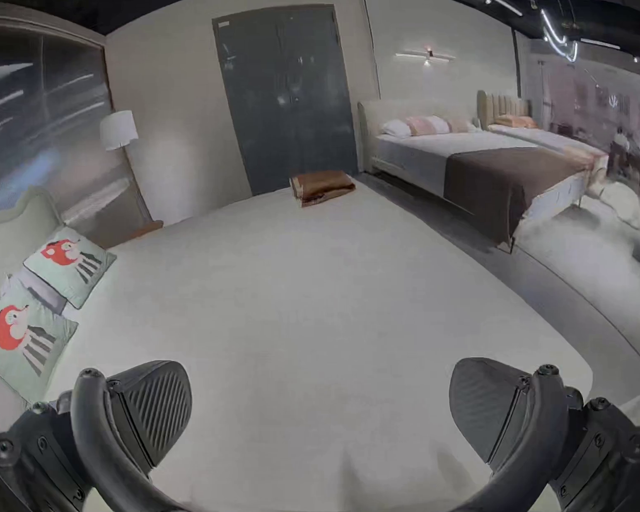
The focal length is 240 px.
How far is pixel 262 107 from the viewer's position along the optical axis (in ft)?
7.650

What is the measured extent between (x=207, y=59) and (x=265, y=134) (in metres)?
1.200

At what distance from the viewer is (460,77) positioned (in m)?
2.629

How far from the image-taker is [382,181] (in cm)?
269.2

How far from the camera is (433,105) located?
262.8cm

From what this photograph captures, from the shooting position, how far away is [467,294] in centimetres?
49.0

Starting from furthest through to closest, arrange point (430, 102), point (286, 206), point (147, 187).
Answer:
point (430, 102) → point (147, 187) → point (286, 206)

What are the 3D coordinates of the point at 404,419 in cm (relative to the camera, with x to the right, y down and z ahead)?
(13.4, 26.5, 30.7)

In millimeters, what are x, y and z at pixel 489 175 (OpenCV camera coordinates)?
(1103, -513, 1219)

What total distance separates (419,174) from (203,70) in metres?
2.607

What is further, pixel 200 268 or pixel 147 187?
pixel 147 187

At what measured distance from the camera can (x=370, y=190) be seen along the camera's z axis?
1095mm

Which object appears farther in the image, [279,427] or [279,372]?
[279,372]

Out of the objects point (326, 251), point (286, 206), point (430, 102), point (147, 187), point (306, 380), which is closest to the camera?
point (306, 380)

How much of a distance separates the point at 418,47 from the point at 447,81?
0.744 m

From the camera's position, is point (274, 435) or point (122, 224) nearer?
point (274, 435)

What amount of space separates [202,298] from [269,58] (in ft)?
9.072

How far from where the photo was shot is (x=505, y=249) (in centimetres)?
133.6

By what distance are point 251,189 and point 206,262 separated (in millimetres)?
2238

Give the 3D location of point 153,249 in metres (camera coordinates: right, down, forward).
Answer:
(-0.826, -0.026, 0.987)

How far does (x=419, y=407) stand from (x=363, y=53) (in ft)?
11.261

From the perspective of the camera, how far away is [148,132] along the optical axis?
2.010m

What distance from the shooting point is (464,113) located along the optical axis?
2.845 metres
